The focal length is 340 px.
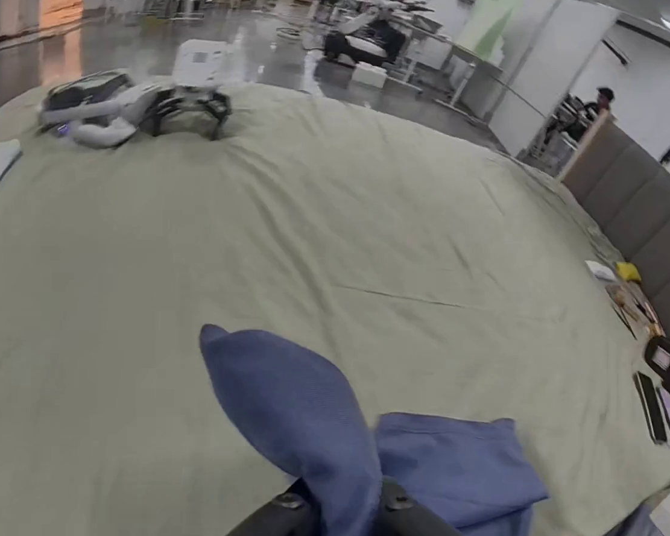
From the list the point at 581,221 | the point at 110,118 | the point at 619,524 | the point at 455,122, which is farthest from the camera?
the point at 455,122

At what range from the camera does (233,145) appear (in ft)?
1.991

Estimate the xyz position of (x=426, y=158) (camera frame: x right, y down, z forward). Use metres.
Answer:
(0.225, -0.283, 0.824)

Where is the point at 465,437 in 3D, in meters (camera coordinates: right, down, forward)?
(0.134, 0.170, 0.302)

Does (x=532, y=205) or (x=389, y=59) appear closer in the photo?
(x=532, y=205)

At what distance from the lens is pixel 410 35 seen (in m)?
3.444

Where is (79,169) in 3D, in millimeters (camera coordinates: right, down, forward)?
(-405, -176, 442)

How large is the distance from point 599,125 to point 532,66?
225.9 centimetres

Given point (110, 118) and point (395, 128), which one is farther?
point (395, 128)

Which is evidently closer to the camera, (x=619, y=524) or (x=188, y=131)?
(x=619, y=524)

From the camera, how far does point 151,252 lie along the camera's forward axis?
37.1 centimetres

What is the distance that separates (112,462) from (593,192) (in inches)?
58.36

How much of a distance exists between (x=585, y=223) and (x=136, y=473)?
129.3 cm

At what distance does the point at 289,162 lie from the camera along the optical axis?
0.609 meters

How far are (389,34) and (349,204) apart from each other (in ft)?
13.091

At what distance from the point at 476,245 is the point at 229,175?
0.445 m

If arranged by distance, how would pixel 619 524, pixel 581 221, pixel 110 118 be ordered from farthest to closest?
pixel 581 221 > pixel 110 118 > pixel 619 524

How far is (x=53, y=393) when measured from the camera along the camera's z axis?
0.224 meters

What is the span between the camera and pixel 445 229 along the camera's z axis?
60.2 centimetres

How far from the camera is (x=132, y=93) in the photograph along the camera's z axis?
0.546m

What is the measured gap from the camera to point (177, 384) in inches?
10.79

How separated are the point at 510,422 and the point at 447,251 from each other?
30.1 centimetres

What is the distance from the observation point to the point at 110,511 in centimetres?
17.8
